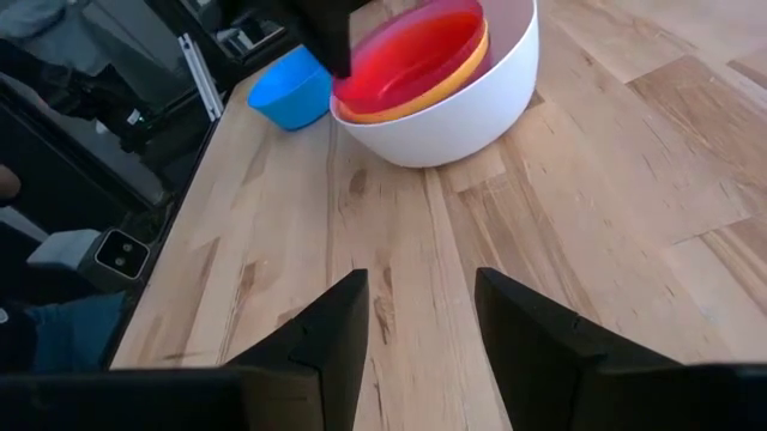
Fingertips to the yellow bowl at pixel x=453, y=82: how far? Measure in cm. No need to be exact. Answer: 17
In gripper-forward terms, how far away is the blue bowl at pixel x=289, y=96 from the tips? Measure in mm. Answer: 326
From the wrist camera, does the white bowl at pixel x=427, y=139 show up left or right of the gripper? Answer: right
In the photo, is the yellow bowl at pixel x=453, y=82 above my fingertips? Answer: yes
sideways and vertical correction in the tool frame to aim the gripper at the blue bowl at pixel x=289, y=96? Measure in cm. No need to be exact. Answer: 11 left, 3 up
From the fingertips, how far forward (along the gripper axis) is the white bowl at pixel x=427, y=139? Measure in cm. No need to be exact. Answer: 16
